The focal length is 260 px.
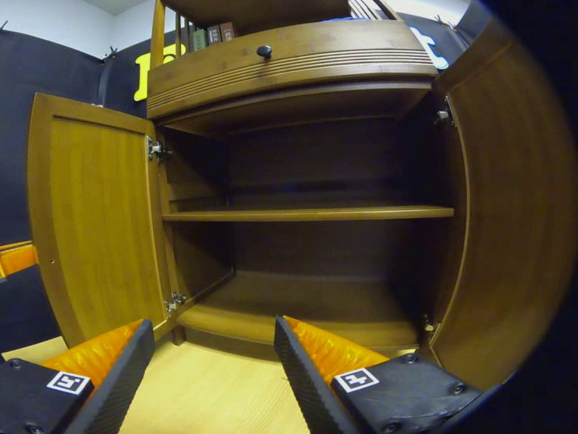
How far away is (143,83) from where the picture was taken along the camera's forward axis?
772mm

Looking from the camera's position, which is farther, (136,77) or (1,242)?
(136,77)

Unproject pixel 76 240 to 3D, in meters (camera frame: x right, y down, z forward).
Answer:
(-0.290, 0.041, 0.253)

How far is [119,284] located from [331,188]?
1.889ft

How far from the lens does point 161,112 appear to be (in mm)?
390

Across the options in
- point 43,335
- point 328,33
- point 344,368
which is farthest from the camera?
point 43,335

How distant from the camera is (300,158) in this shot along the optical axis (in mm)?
691

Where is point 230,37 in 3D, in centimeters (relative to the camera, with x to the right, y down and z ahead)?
(-12.5, -63.0, 57.3)

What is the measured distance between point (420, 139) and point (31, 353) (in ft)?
3.669

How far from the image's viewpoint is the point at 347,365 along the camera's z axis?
3.57 inches

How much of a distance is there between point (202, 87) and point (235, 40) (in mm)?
132

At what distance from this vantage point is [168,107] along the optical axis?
38.6 centimetres

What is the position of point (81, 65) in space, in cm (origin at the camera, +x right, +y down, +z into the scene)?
(-86.0, -80.9, 62.9)

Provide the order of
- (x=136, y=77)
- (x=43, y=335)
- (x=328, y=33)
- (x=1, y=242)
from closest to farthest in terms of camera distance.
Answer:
(x=328, y=33) → (x=1, y=242) → (x=43, y=335) → (x=136, y=77)

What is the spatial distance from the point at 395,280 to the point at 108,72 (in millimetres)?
1523

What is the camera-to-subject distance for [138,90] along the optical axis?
2.558ft

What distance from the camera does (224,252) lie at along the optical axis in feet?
2.381

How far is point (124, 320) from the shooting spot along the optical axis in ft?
1.104

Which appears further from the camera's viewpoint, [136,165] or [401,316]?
[401,316]

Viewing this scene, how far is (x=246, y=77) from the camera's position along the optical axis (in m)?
0.354

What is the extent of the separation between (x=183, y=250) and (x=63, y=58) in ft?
3.644

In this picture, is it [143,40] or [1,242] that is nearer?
[1,242]

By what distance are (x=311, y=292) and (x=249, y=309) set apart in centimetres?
18.8
